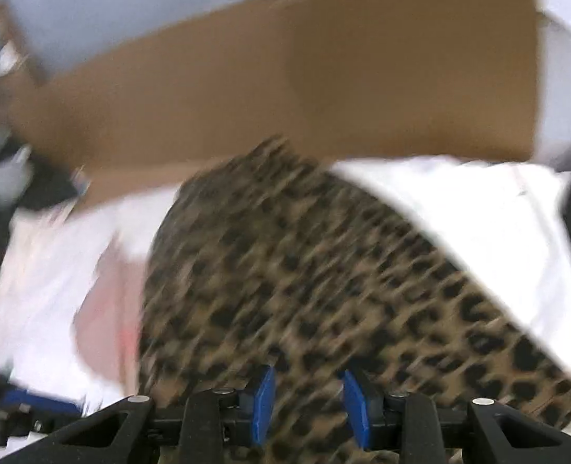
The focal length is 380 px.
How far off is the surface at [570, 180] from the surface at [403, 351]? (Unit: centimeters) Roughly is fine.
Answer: I get 22 cm.
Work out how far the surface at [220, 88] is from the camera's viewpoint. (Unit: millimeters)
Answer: Somewhere near 426 mm.
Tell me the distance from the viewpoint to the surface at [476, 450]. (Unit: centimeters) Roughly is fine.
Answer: The camera is 6 cm from the surface at [476, 450].
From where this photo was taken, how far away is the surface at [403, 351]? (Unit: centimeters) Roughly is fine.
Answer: Depth: 23 cm.
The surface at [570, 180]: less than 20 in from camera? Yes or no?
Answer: yes
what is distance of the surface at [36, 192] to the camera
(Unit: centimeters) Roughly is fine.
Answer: It's 59 cm away.
